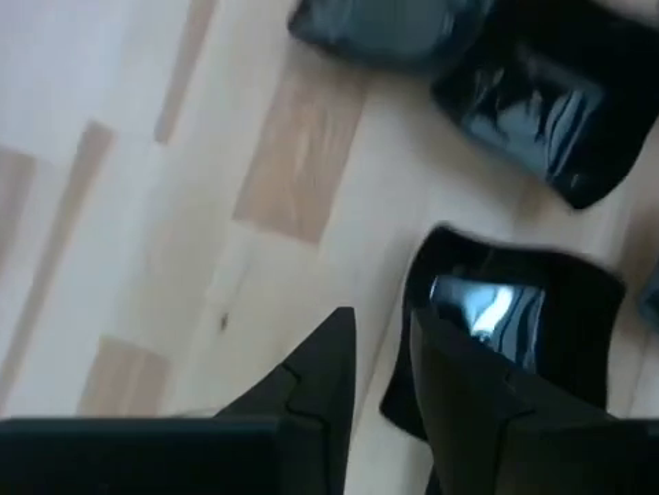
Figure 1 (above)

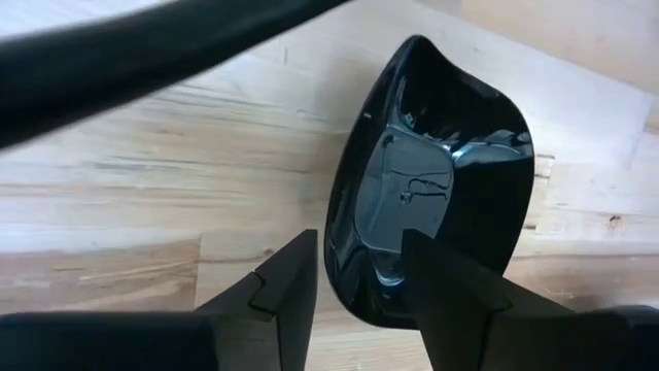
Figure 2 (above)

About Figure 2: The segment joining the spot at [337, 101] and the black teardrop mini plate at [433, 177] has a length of 0.04 metres.
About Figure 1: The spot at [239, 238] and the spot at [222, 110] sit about 0.07 metres from each other.
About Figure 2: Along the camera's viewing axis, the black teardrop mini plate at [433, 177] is 0.12 metres out.
